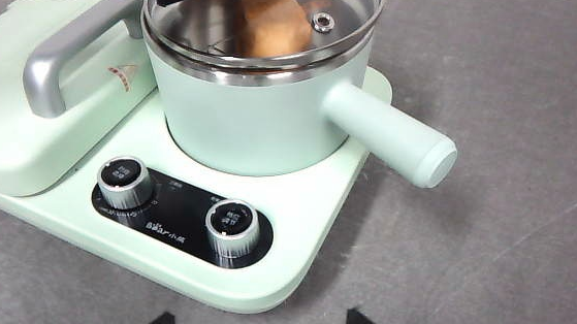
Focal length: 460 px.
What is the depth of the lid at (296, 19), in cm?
28.9
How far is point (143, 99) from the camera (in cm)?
38.7
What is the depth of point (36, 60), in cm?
31.1
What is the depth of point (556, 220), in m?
0.370
